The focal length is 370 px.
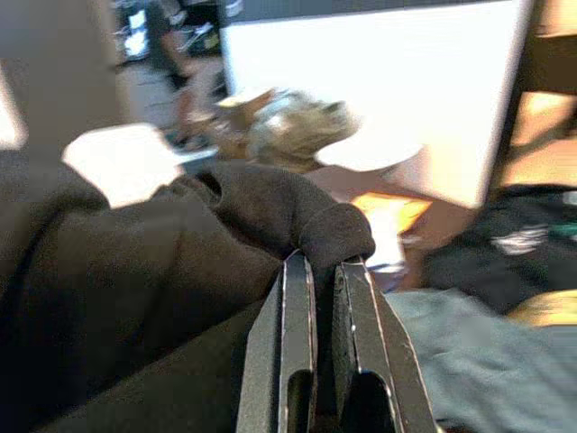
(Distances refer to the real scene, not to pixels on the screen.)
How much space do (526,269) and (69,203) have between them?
379 millimetres

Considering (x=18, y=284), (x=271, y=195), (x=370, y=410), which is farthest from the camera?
(x=271, y=195)

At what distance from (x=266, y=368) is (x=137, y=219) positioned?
0.066 meters

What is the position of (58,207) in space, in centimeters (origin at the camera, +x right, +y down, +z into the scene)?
(-6.4, -0.2, 10.2)

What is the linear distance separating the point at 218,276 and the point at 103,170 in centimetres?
108.2

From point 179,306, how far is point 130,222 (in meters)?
0.030

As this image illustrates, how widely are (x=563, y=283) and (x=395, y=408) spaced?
342 millimetres

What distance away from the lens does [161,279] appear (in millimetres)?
100

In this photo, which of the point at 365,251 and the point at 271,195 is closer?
the point at 365,251

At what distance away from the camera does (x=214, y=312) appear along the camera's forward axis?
9.6 cm

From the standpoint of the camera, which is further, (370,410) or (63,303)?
(63,303)

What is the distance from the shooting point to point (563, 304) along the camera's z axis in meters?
0.319

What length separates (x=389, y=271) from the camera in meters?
0.494

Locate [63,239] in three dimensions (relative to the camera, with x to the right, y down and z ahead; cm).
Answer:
(-6.0, 0.6, 9.6)

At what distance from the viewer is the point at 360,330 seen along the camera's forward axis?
72 millimetres

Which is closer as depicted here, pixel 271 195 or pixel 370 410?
pixel 370 410

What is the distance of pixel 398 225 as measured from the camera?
572mm

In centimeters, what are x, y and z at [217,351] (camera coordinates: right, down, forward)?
(-1.6, 2.9, 8.0)

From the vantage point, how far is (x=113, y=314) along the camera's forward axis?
9.4 cm

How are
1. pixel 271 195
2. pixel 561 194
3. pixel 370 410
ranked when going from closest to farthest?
pixel 370 410 → pixel 271 195 → pixel 561 194

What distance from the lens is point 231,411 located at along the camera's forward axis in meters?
0.072

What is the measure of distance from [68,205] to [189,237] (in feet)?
0.115

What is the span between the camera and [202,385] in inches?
2.97
